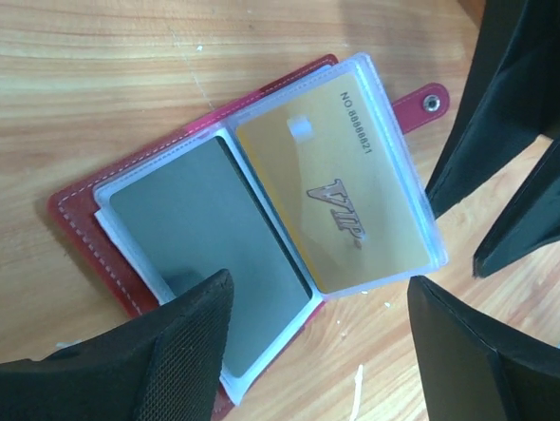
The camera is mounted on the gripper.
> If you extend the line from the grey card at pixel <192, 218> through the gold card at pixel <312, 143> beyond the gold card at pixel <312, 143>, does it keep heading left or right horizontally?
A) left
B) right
B)
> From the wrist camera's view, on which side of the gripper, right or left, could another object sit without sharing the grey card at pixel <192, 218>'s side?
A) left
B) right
B)
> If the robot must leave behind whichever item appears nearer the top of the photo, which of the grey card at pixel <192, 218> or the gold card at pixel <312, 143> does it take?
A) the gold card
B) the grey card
B)
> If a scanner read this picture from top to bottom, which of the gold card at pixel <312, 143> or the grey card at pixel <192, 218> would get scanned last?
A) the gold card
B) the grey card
B)
